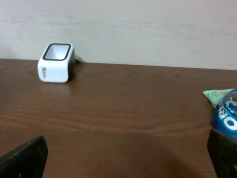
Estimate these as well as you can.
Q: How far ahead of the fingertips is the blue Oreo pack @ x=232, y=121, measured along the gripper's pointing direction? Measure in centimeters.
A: 18.1
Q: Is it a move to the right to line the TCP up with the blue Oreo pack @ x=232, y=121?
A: yes
